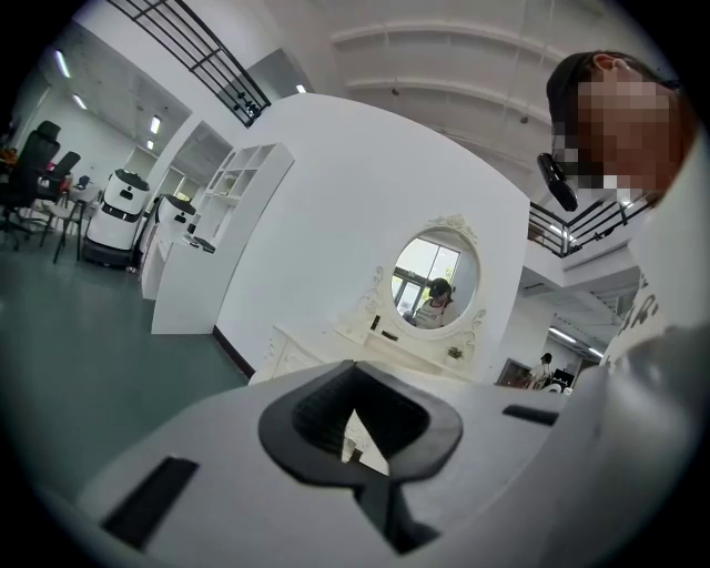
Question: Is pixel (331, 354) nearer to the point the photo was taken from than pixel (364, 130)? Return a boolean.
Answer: true

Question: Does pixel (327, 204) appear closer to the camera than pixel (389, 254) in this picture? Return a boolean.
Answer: false

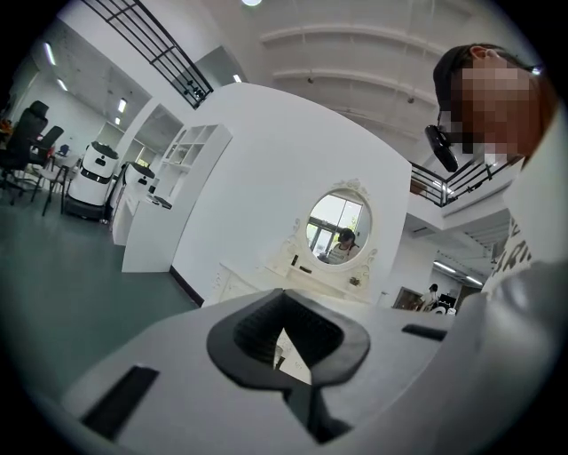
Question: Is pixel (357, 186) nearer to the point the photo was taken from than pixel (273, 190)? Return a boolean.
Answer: true

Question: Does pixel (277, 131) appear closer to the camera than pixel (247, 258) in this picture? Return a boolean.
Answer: false

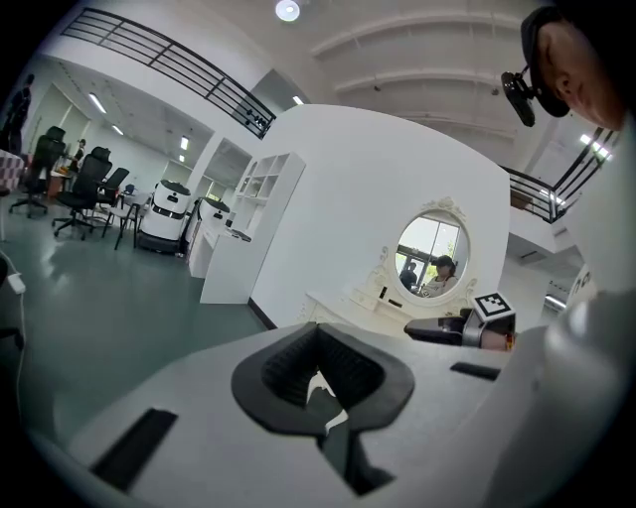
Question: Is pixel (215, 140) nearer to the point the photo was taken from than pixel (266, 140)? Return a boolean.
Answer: true

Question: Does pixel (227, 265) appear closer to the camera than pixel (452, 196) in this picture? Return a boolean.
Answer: false

